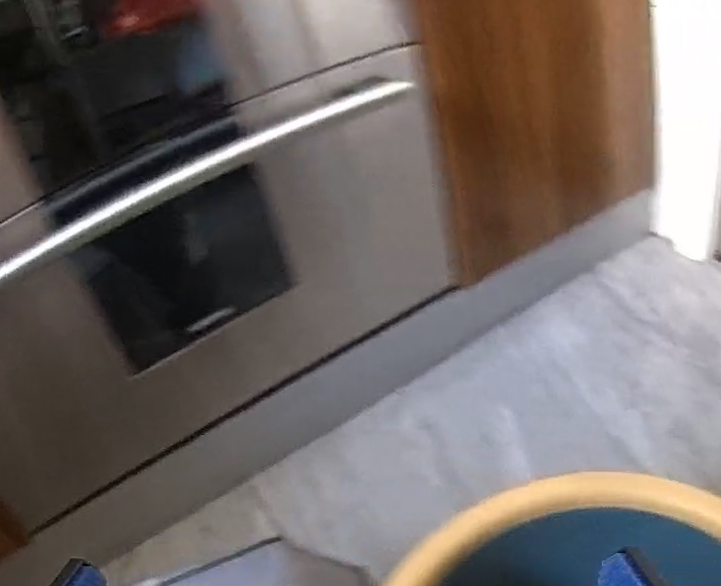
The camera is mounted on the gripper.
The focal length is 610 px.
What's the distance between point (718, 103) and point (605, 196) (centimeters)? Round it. 23 cm
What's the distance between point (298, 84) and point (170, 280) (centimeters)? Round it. 22 cm
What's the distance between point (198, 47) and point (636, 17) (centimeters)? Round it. 61 cm
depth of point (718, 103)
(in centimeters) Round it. 75 cm
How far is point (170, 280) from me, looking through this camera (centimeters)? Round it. 56 cm
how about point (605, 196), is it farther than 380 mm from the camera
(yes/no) yes
